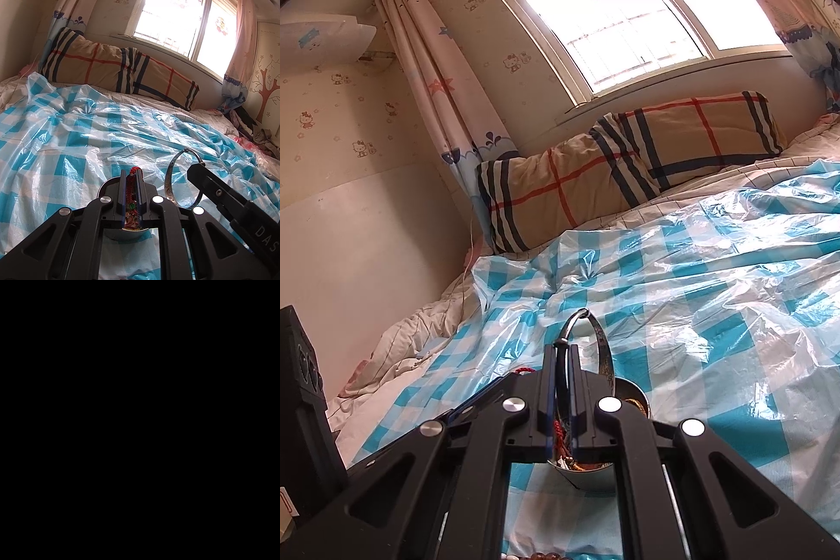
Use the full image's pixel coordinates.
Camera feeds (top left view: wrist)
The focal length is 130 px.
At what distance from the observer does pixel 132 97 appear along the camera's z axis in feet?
2.489

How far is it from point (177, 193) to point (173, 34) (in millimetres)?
1408

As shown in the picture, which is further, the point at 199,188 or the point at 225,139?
the point at 225,139

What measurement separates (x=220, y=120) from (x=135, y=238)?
116.5 centimetres

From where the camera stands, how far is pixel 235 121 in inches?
41.86

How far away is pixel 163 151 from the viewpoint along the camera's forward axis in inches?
14.55

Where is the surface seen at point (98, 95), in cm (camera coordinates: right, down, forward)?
(-19.9, -22.0, 60.6)

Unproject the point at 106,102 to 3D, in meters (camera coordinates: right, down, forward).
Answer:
(-0.168, -0.189, 0.629)

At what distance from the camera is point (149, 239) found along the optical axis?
167mm

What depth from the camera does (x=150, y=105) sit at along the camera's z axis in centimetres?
77.0

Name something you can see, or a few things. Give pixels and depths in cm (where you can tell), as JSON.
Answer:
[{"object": "window", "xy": [175, 26]}, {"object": "plastic sheet", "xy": [48, 146], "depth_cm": 25.0}, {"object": "bangle", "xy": [175, 185]}, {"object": "pillow", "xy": [108, 69], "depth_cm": 72.5}]

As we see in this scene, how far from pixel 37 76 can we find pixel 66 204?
0.629m

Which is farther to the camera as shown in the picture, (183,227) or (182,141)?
(182,141)

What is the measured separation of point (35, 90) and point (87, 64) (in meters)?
0.360

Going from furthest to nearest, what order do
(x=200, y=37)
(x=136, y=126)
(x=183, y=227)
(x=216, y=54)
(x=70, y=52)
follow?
(x=216, y=54) → (x=200, y=37) → (x=70, y=52) → (x=136, y=126) → (x=183, y=227)

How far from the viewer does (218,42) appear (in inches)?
37.98

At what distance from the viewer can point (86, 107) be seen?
20.75 inches

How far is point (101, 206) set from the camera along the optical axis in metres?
0.070
